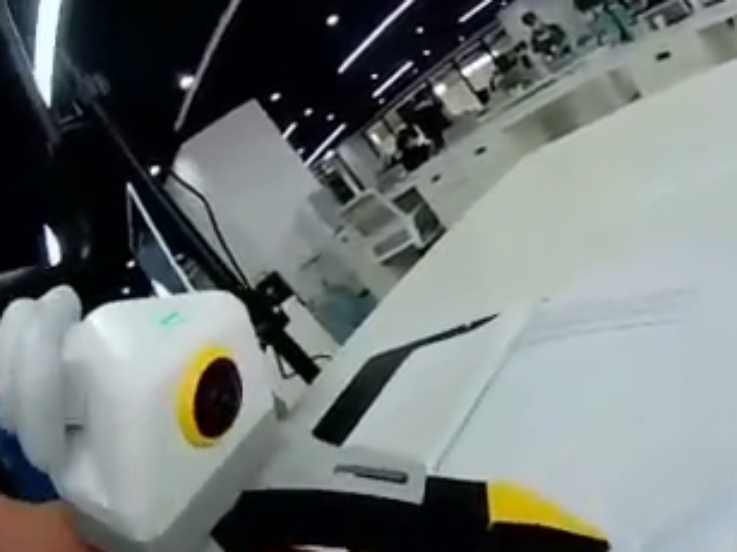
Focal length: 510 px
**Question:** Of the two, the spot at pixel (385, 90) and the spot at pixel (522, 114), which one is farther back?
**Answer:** spot at pixel (385, 90)

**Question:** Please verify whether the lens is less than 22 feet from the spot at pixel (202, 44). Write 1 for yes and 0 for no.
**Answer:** 1

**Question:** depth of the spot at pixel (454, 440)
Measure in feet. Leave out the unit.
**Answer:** 1.0

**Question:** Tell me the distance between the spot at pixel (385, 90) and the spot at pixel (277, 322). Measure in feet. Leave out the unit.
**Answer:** 18.3

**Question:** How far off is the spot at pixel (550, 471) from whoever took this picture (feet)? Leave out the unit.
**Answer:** 0.7

